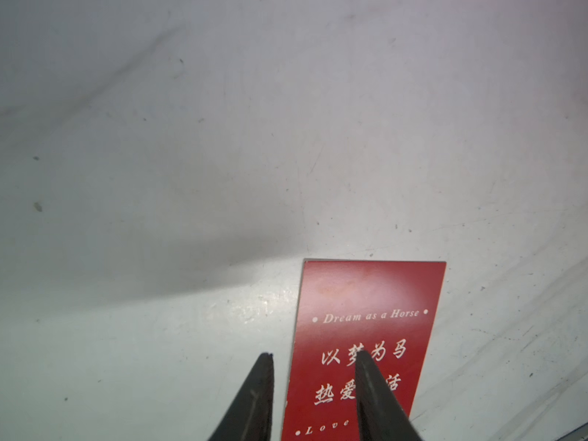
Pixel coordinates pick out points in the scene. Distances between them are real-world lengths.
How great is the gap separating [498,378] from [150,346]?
272mm

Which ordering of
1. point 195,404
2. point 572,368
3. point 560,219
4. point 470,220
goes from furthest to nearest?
point 572,368 > point 560,219 > point 470,220 > point 195,404

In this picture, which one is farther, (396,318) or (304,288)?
(396,318)

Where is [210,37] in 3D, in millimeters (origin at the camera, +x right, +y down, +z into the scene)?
(-30, -63, 92)

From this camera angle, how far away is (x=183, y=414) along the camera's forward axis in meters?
0.130

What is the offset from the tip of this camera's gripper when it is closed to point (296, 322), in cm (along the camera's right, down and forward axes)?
(-0.3, 0.2, 4.0)

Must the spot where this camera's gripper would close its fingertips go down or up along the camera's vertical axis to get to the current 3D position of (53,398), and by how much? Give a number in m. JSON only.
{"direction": "down", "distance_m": 0.020}

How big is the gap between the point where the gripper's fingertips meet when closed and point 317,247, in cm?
5.0

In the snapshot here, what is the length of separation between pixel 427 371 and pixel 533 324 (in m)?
0.113

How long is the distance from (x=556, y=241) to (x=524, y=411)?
0.177 meters

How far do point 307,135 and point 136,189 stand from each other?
0.236 ft

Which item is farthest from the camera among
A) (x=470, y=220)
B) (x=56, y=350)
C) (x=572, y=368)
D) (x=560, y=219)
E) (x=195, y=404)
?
(x=572, y=368)

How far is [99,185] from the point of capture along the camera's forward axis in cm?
9.5

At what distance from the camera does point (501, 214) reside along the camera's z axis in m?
0.159

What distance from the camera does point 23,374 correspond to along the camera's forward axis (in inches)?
4.13

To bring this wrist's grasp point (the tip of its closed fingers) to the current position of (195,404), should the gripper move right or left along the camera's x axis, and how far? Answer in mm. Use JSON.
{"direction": "left", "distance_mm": 56}

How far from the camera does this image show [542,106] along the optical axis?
0.477ft

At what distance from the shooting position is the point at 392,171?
12.8cm

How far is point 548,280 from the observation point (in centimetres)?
19.3

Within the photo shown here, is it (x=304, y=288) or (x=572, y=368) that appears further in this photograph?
(x=572, y=368)

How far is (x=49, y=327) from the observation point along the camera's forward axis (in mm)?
103

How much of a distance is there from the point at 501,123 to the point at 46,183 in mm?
219

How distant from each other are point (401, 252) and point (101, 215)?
5.75 inches

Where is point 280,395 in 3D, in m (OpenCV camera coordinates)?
(-0.007, 0.096, 0.146)

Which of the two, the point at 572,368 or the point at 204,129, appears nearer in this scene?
the point at 204,129

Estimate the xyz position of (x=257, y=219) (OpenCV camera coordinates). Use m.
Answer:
(-0.016, 0.000, 0.115)

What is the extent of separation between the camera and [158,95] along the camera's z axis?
3.66 inches
